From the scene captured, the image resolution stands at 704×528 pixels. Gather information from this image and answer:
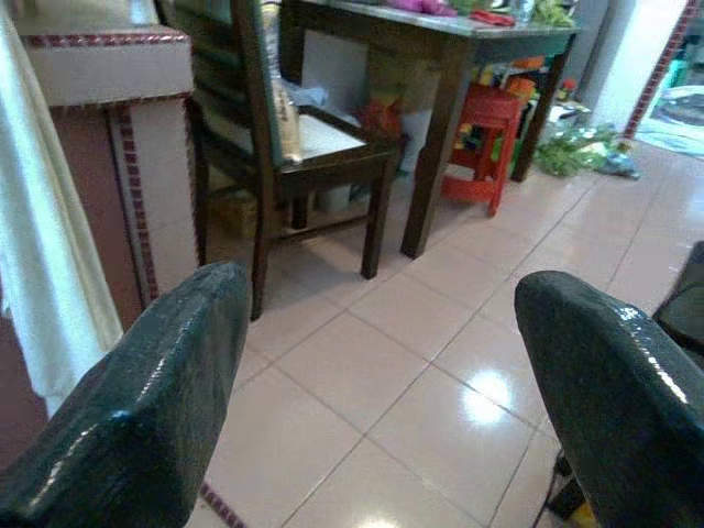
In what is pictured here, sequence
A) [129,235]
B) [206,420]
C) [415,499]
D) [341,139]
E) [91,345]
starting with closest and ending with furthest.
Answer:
[206,420] → [91,345] → [129,235] → [415,499] → [341,139]

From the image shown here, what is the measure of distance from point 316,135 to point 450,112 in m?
0.39

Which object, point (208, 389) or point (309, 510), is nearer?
point (208, 389)

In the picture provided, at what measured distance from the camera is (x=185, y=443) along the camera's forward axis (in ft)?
0.21

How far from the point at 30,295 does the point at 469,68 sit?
1.10m

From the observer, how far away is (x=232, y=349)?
0.09 meters

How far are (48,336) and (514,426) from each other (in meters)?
0.93

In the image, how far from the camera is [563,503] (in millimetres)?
849

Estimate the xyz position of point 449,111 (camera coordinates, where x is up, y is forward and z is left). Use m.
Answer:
(0.415, 1.224, -0.281)

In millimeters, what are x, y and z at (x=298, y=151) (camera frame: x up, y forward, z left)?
(253, 1024, 117)

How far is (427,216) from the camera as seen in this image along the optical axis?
1.42 metres

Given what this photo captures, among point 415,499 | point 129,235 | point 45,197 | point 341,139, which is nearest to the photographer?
point 45,197

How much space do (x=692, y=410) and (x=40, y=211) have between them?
2.102ft

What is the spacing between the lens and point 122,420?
55mm

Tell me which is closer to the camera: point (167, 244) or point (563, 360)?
point (563, 360)

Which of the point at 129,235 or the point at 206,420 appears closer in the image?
the point at 206,420

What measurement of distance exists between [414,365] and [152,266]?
0.67 metres

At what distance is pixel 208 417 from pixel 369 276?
1311 millimetres

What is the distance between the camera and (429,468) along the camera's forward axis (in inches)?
35.79

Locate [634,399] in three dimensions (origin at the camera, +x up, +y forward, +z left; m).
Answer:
(-0.020, 0.063, -0.041)

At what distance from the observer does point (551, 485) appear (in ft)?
2.96

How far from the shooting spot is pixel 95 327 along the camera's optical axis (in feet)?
2.07

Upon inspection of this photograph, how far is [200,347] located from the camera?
0.07 metres
